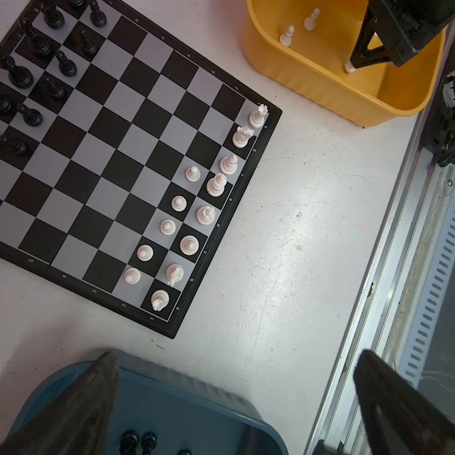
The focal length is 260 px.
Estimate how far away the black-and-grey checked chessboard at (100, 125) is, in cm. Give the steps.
Real size ≈ 28.0 cm
Opposite edges: (31, 271), (150, 21)
Apparent size = √((150 - 31)² + (271 - 21)²) = 277 px
Distance from the camera = focal length · real size / apparent size = 260 · 28.0 / 277 = 26.3 cm
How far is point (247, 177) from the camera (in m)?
0.302
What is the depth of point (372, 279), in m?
0.349
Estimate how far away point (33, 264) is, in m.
0.250
